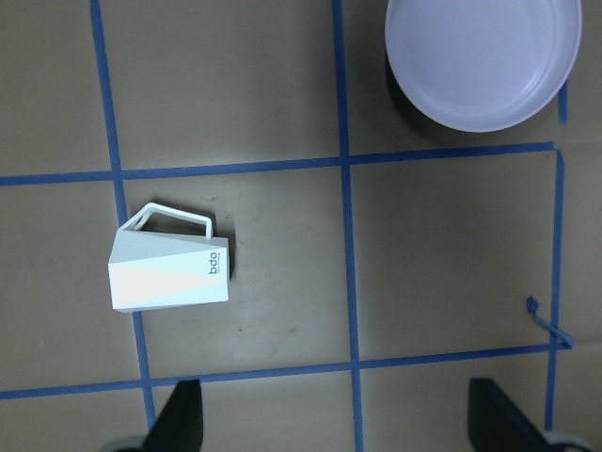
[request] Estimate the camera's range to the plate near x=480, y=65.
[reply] approx. 17.5 in
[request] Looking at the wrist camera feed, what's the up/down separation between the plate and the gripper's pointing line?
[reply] 7.6 in up
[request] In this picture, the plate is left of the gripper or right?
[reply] right
